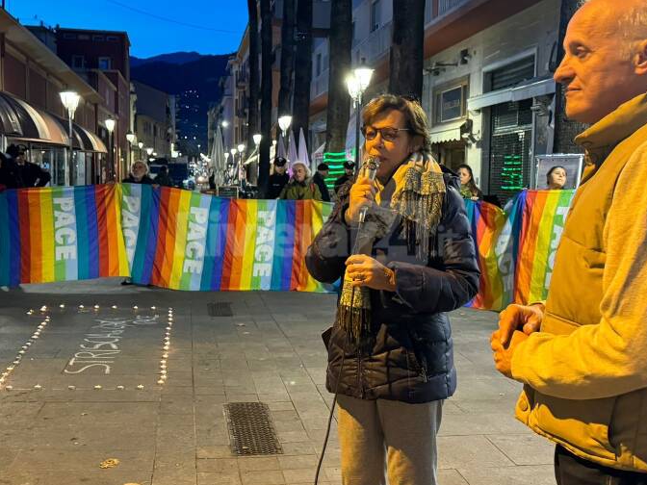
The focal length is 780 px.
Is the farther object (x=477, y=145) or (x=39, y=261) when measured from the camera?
(x=477, y=145)

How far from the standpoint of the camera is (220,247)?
36.3 ft

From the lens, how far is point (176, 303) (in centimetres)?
1036

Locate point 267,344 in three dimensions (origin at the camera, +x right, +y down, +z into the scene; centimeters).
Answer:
(-58, 105, 800)

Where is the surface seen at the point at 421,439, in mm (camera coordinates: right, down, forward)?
(348, 701, 2791)

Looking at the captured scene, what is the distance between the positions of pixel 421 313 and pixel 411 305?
8 cm

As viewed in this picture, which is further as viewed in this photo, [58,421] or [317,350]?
[317,350]

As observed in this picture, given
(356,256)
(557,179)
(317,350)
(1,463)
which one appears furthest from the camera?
(557,179)

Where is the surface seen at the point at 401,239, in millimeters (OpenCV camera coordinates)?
(278, -12, 2807)

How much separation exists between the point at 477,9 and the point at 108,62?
63.4 metres

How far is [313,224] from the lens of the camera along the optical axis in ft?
36.7

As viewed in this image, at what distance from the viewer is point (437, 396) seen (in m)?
2.79

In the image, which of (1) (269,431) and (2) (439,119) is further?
(2) (439,119)

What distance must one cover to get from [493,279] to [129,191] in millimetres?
5081

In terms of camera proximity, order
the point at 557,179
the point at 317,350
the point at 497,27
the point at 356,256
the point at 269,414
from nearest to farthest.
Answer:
1. the point at 356,256
2. the point at 269,414
3. the point at 317,350
4. the point at 557,179
5. the point at 497,27

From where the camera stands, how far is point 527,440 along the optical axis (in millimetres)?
5152

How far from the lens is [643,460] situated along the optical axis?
5.50 feet

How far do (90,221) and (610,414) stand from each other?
386 inches

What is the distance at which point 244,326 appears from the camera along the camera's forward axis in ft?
29.2

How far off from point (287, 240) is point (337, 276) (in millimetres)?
8277

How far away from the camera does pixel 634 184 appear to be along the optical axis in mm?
1594

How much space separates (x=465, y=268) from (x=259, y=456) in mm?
2484

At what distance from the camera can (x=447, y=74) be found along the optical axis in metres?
22.6
